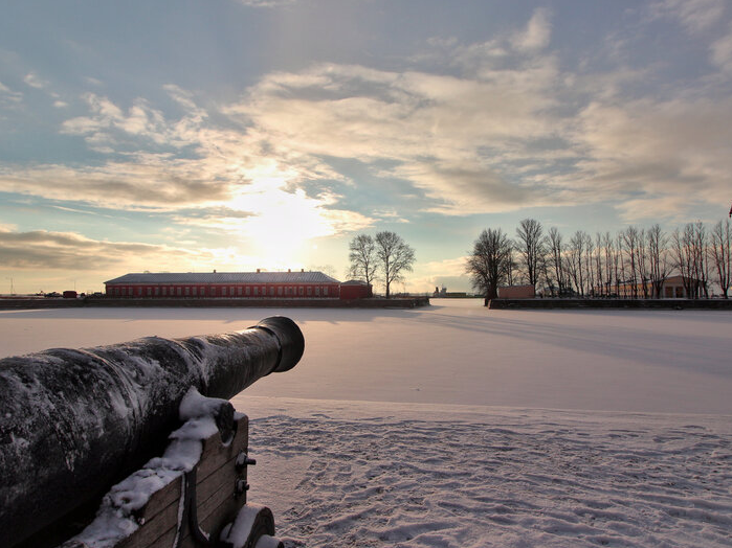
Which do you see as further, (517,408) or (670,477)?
(517,408)

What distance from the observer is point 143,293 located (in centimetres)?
5612

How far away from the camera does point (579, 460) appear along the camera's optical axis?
378cm

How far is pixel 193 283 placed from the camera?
5650cm

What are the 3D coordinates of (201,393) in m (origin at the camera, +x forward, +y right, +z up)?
(2.21, -0.78, -0.58)

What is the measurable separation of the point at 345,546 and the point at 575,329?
16.2 m

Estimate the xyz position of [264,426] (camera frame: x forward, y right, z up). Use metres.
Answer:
(4.85, -1.06, -1.61)

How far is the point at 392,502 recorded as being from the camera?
309 cm

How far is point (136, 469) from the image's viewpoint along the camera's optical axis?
184 centimetres

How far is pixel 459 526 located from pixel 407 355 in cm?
765

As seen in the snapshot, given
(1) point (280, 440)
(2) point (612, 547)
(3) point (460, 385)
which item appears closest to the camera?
(2) point (612, 547)

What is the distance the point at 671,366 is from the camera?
341 inches

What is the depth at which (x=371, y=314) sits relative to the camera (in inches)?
1118

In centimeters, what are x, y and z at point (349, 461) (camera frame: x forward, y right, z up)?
(383, -14, -158)

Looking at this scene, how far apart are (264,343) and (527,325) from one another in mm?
17998

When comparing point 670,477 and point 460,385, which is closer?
point 670,477

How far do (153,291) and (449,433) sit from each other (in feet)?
190

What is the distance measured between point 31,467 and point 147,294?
198 ft

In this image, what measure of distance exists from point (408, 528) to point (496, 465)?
1.24 metres

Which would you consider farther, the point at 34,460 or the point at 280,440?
the point at 280,440

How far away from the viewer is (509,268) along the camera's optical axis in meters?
56.3

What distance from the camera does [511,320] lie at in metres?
22.9

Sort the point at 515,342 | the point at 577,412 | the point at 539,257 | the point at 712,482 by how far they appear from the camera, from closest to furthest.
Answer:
the point at 712,482
the point at 577,412
the point at 515,342
the point at 539,257
